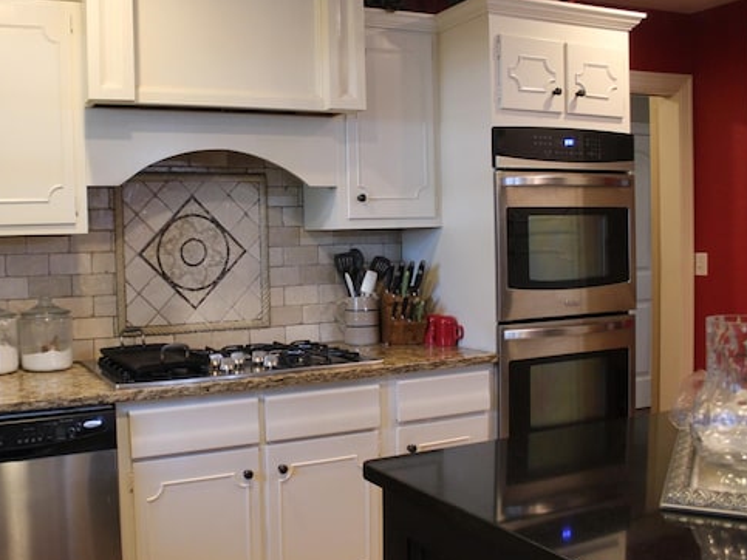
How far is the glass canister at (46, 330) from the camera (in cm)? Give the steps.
Endpoints: (46, 297), (46, 372)
Physical span ≈ 25.7 cm
Span in the image = 372 - 297 = 75 px
Focal length ≈ 800 px
Distance = focal length × physical span / span in the image = 800 × 25.7 / 75 = 274.1 cm
